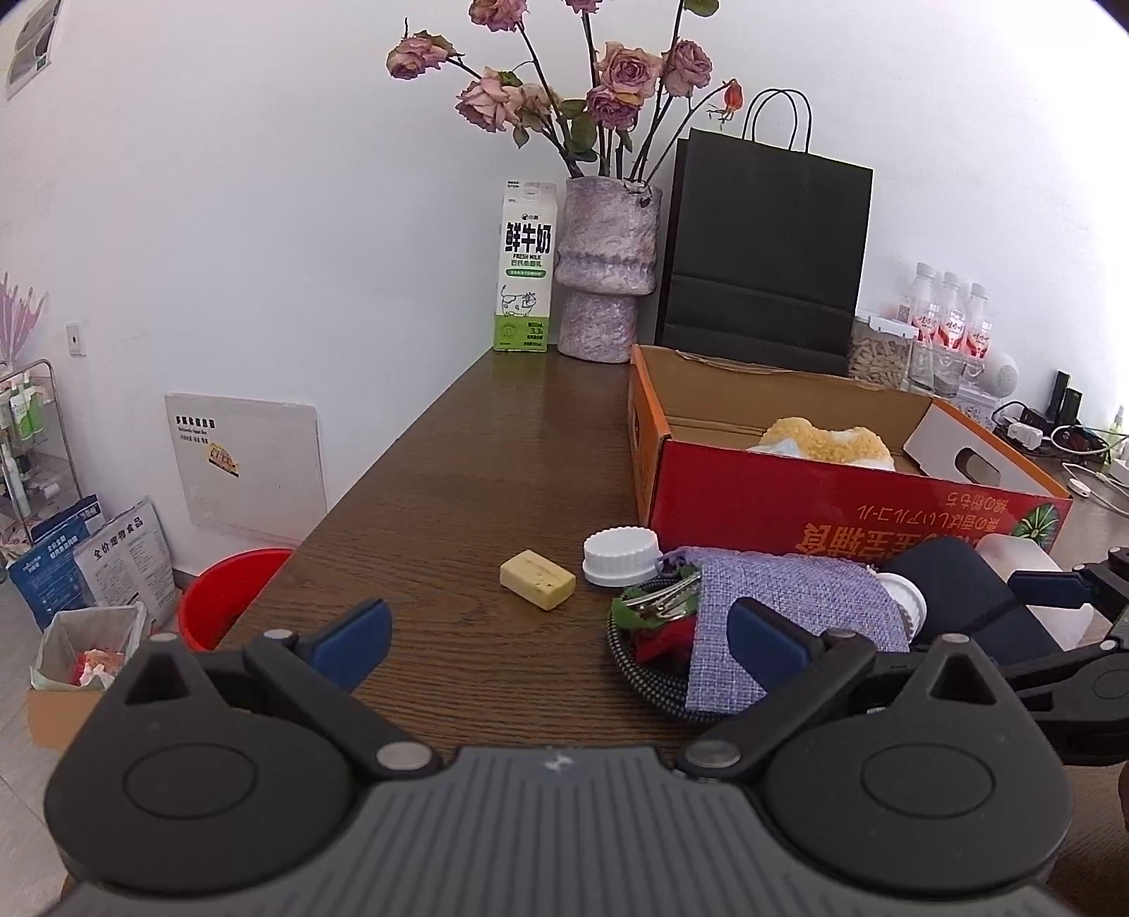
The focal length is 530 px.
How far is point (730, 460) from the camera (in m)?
0.253
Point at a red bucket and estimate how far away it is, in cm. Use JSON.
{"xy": [226, 600], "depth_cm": 89.1}
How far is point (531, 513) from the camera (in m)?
0.327
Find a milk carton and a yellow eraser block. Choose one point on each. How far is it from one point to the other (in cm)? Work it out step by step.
Milk carton: pixel (526, 269), depth ≈ 65.5 cm
Yellow eraser block: pixel (538, 579), depth ≈ 24.7 cm
Difference across the image ≈ 31.8 cm
Depth difference = 65.5 - 24.7 = 40.8 cm
Distance = sqrt(difference across the image^2 + depth difference^2) = sqrt(31.8^2 + 40.8^2) = 51.7 cm
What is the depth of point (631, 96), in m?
0.458
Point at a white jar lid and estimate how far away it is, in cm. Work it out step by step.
Location: (622, 558)
Edge pixels: (583, 557), (662, 557)
Apparent span = 662 - 583 = 79 px
Real span ≈ 3.9 cm
Depth = focal length * real span / apparent span = 530 * 3.9 / 79 = 26.2 cm
